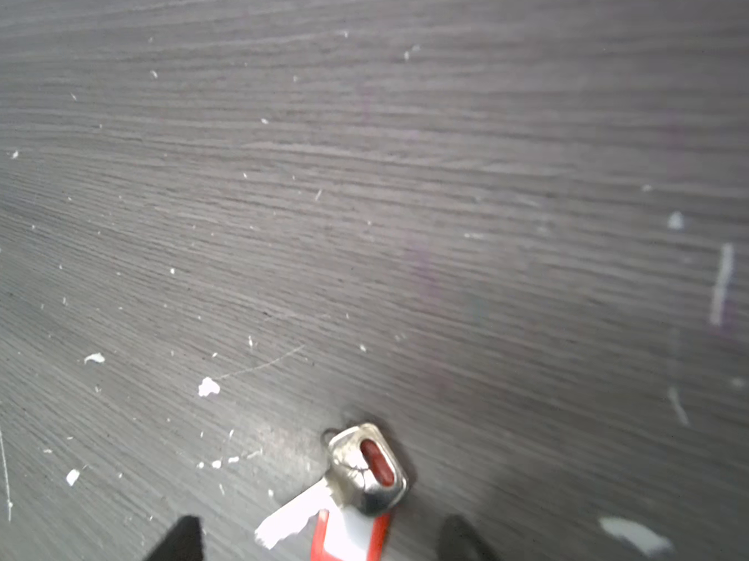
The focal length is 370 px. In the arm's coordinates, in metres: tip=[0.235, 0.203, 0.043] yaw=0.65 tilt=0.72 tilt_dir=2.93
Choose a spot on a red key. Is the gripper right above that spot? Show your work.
Red key: at (347, 555)
Where the gripper would land: (361, 495)
Error right in the image ≈ -0.005 m
Error up in the image ≈ -0.019 m
Image right, in the arm's axes = (cos(yaw), sin(yaw)) = (cos(0.65), sin(0.65)) = (0.796, 0.605)
Image up, in the arm's axes = (-sin(yaw), cos(yaw)) = (-0.605, 0.796)
Move = error right * image right + error up * image up = -0.005 * (0.796, 0.605) + (-0.019) * (-0.605, 0.796) = (0.008, -0.018) m
Target = tip + move = (0.235, 0.203) + (0.008, -0.018) = (0.243, 0.185) m
Distance to move = sqrt(0.008^2 + (-0.018)^2) = 0.01970 m
Lined up (within 0.02 m)? 0.01970 < 0.02, so yes
